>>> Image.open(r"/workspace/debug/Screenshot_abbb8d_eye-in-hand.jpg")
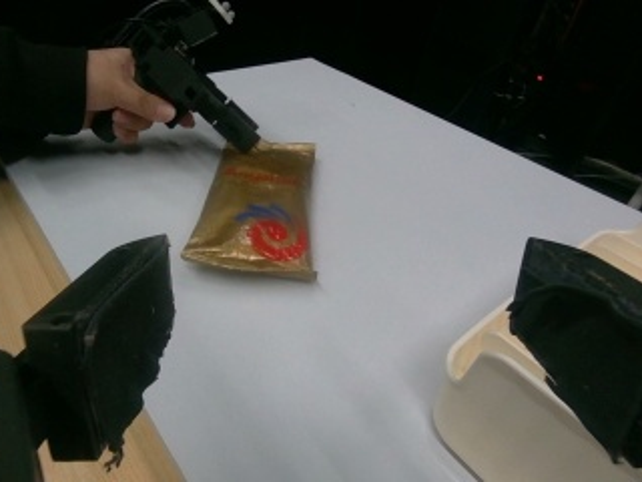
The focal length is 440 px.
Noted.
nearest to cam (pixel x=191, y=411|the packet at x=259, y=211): pixel x=191, y=411
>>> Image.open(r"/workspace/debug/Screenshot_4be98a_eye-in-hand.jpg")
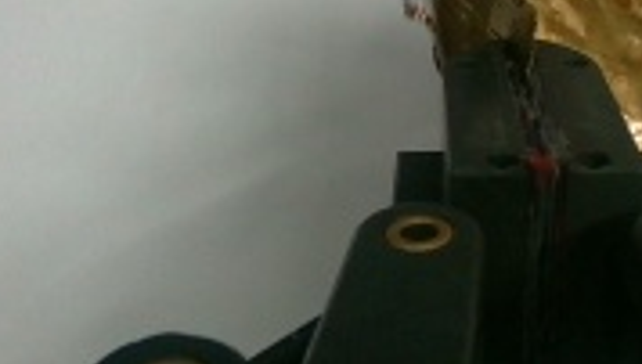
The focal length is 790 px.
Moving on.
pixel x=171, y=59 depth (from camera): 18.5 centimetres
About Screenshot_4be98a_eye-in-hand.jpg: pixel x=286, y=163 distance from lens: 17.5 centimetres
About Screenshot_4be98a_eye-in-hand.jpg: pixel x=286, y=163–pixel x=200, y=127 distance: 2.1 centimetres
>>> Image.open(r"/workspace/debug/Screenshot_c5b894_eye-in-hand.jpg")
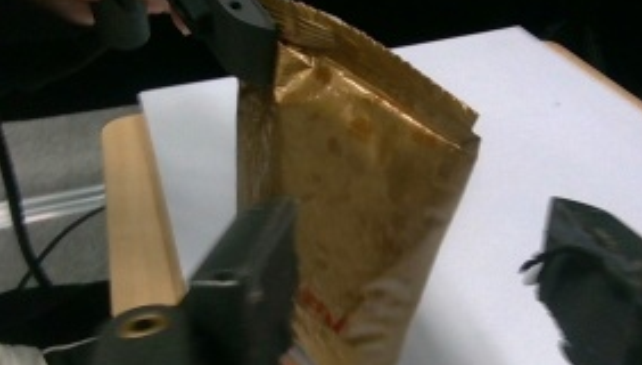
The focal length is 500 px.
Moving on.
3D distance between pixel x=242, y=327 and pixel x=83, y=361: 38.6 centimetres
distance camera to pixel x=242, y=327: 6.9 centimetres
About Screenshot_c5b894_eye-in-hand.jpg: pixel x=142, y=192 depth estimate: 46.3 centimetres
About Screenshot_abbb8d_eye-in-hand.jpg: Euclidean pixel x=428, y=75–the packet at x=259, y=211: 149.6 centimetres
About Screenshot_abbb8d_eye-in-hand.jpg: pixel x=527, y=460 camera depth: 18.8 centimetres
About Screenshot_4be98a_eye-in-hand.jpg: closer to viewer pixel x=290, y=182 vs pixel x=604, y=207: pixel x=604, y=207
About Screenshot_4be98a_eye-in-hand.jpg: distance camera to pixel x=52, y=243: 16.9 centimetres
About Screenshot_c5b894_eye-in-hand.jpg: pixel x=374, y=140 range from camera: 11.9 centimetres
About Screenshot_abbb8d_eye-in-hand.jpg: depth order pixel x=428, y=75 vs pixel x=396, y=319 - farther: pixel x=428, y=75
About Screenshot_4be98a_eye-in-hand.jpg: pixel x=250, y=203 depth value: 17.1 centimetres
